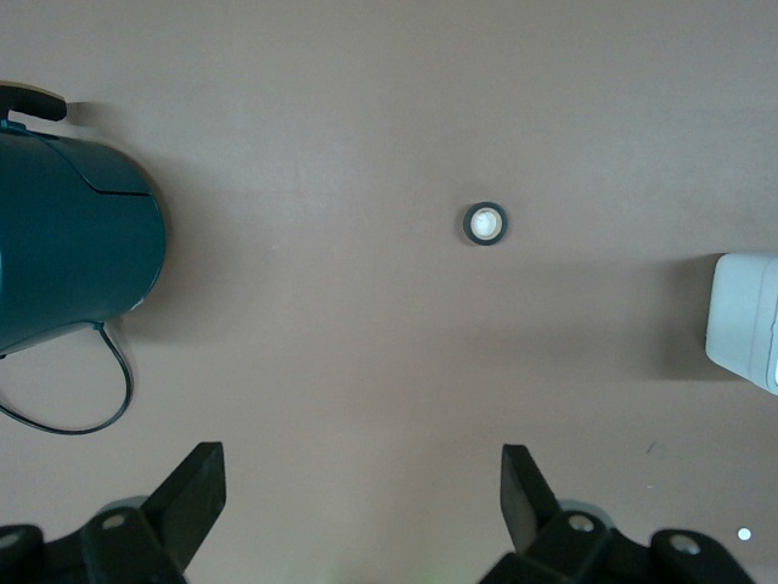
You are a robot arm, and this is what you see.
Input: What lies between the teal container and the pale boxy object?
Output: A small round white object with a dark rim
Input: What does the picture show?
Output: A plain greyish surface with a dark teal container on the left, a small round white object with a dark rim, a pale boxy object on the right, and black gripper jaws at the bottom.
Input: what's the side-to-side gap from the fingers to the dark teal drum at (67, 237)
Roughly is fine.
Output: Around 29 cm left.
Input: Compute the distance along the gripper's forward axis from the finger tips to the dark teal drum at (67, 237). Roughly is fine.
Output: Estimated 28 cm.
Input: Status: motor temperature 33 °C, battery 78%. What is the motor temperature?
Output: 33 °C
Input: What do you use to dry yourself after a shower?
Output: A towel
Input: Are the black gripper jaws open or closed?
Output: Open
